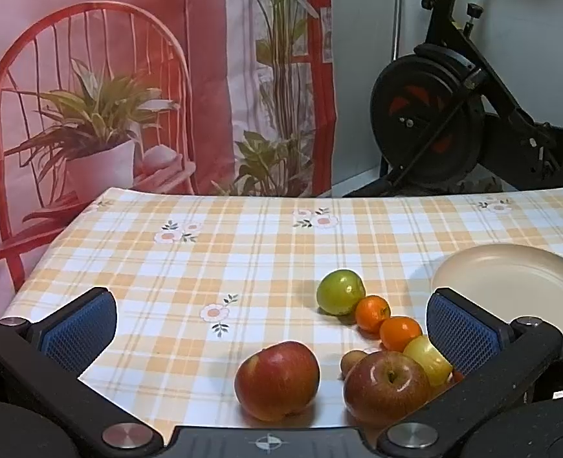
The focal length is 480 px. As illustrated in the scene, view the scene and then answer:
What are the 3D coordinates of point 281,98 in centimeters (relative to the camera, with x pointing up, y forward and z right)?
(30.4, 110.4, 0.1)

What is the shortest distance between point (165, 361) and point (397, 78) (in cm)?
140.5

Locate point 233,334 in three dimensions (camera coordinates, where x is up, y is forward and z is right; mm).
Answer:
(-104, 469, -47)

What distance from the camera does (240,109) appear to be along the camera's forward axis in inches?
39.98

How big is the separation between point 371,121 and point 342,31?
0.358 meters

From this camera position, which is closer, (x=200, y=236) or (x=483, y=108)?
(x=200, y=236)

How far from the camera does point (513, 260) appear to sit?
0.523 m

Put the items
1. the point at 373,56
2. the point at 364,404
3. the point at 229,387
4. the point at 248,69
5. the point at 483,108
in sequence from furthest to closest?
1. the point at 373,56
2. the point at 483,108
3. the point at 248,69
4. the point at 229,387
5. the point at 364,404

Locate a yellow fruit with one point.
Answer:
(427,358)

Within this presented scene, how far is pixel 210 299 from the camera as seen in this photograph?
0.517 metres

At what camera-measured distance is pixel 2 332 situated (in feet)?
0.294

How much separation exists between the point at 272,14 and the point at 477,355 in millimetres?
1023

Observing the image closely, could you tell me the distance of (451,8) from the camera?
4.399ft

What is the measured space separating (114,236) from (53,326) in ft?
1.811

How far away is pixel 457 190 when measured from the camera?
5.548ft

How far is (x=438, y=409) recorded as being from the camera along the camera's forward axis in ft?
0.229

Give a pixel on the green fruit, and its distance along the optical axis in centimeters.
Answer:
(340, 292), 46.8 centimeters

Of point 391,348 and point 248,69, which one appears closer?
point 391,348

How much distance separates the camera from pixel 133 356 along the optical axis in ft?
1.438

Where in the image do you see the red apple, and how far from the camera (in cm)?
[278, 381], 35.2 cm
